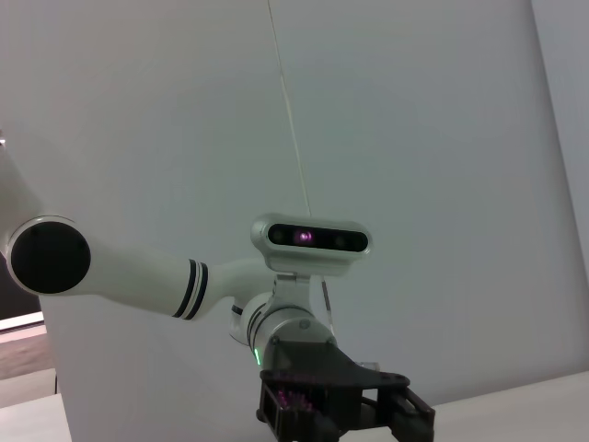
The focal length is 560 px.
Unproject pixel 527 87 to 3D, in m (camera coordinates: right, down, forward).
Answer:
(0.342, -0.204, 0.848)

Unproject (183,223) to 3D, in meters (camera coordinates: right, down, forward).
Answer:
(-0.166, 0.001, 0.788)

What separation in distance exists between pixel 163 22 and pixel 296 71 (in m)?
0.193

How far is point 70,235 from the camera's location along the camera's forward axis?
1.454 ft

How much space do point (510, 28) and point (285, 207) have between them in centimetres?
42.8

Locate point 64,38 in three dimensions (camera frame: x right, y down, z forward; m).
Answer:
(-0.314, -0.245, 0.749)

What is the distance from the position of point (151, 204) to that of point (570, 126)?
60.6cm

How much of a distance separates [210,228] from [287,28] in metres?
0.305

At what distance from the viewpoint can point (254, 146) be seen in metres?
0.797

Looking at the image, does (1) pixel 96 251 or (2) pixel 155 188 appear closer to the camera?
(1) pixel 96 251

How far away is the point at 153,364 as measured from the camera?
2.596ft

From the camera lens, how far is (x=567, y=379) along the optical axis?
87.1 centimetres

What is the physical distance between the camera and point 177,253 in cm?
78.8

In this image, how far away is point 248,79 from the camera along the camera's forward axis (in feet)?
2.590

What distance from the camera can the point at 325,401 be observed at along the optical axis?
35.5 centimetres

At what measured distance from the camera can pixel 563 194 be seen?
0.863 m

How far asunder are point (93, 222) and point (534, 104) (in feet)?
2.187

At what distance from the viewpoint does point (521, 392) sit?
0.853 m

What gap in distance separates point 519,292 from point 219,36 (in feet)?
1.936

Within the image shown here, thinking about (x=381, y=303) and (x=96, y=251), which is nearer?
(x=96, y=251)

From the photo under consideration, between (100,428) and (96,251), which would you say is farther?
(100,428)
